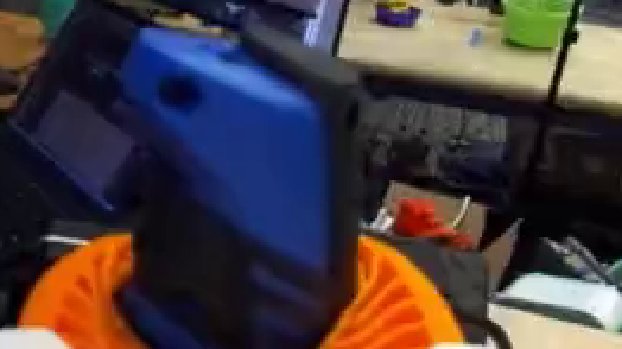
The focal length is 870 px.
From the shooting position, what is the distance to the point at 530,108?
2050 mm

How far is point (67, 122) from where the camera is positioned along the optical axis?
102.1 centimetres

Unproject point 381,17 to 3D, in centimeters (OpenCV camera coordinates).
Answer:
(18.7, -43.0, 243.3)

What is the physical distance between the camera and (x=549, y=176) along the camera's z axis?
2.439m

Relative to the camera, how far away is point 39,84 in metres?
1.087

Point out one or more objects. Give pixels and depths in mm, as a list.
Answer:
- laptop [79,138]: 995 mm

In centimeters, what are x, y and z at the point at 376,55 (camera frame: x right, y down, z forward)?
(15.1, -28.3, 211.2)

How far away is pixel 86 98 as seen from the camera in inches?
40.04

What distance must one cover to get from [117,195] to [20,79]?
78.5cm

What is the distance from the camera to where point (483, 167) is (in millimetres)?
2884

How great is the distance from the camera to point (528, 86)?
6.726 feet

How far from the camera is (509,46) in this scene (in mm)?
2394

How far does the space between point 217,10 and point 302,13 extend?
0.183m

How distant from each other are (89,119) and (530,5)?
67.42 inches
